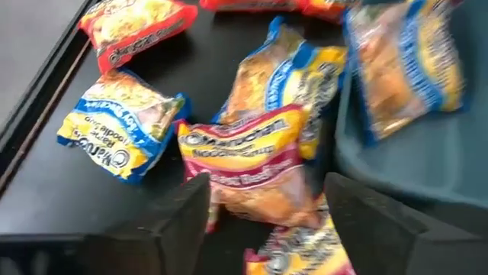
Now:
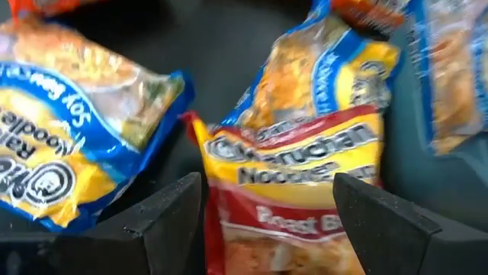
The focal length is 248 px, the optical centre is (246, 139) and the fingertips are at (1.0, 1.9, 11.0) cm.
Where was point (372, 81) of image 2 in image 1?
[316, 81]
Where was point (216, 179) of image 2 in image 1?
[183, 156]
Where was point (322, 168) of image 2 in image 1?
[247, 148]
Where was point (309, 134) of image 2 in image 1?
[251, 126]
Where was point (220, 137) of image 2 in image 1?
[192, 133]
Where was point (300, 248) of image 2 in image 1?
[227, 193]
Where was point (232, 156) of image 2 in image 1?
[196, 143]
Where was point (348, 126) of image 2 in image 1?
[273, 120]
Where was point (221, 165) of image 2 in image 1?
[185, 148]
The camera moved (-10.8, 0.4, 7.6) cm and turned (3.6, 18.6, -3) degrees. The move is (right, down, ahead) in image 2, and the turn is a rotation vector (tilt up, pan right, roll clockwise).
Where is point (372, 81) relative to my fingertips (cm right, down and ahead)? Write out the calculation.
In image 1: (316, 81)
Lens distortion: small
With the camera's turn undone = (316, 81) rotated by (-3.6, -18.6, 3) degrees = (236, 101)
Parallax in x = 236 - 372 = -136 px
Pixels from centre = 236 - 246 = -10 px
Depth = (focal length · move right - pixels from centre · move ahead) / parallax = (248 · (-10.8) - (-10) · 7.6) / (-136) = (-2678.4 - (-76)) / (-136) = -2602.4 / (-136) = 19.1 cm
Right of the camera = (x - centre x) · depth / focal length = (372 - 246) · 19.1 / 248 = 9.7 cm
Down from the camera = (y - centre y) · depth / focal length = (81 - 139) · 19.1 / 248 = -4.5 cm
Offset = (right, down, depth) - fingertips = (9.7, -4.5, 19.1) - (1.0, 1.9, 11.0) = (8.7, -6.4, 8.1) cm
Between the fingers? no
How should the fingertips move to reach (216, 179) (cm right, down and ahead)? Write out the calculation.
In image 1: (183, 156)
Lens distortion: small
With the camera's turn undone = (183, 156) rotated by (-3.6, -18.6, 3) degrees = (84, 170)
Parallax in x = 84 - 216 = -132 px
Pixels from centre = 84 - 246 = -162 px
Depth = (focal length · move right - pixels from centre · move ahead) / parallax = (248 · (-10.8) - (-162) · 7.6) / (-132) = (-2678.4 - (-1231.2)) / (-132) = -1447.2 / (-132) = 11.0 cm
Right of the camera = (x - centre x) · depth / focal length = (216 - 246) · 11.0 / 248 = -1.3 cm
Down from the camera = (y - centre y) · depth / focal length = (179 - 139) · 11.0 / 248 = 1.8 cm
Offset = (right, down, depth) - fingertips = (-1.3, 1.8, 11.0) - (1.0, 1.9, 11.0) = (-2.3, -0.1, 0.0) cm
Between the fingers? maybe
